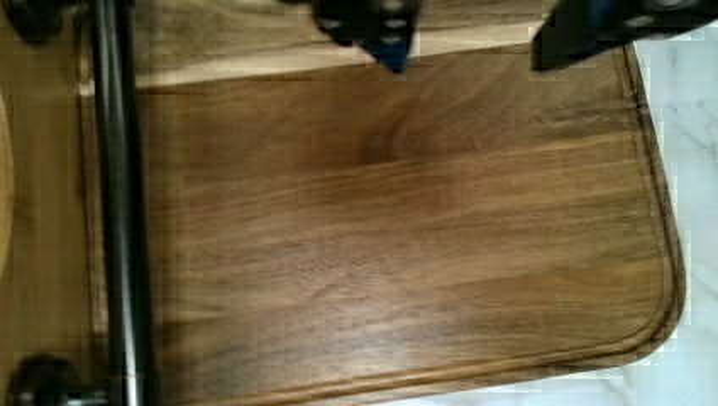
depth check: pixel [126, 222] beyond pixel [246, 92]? Nope
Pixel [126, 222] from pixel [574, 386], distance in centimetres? 28.8
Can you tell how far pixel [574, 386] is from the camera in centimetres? 33.8
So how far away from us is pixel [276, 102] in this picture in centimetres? 35.7
